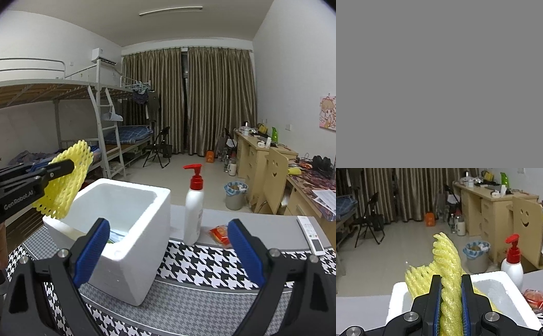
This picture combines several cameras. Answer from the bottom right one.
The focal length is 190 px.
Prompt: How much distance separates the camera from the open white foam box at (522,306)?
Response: 20.9 centimeters

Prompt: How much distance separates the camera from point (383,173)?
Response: 329.5 centimeters

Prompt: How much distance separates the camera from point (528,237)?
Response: 115.1 centimeters

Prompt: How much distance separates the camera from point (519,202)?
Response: 115.5 centimeters

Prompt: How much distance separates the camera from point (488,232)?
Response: 197.8 centimeters

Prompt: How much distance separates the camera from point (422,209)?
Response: 367.6 centimeters

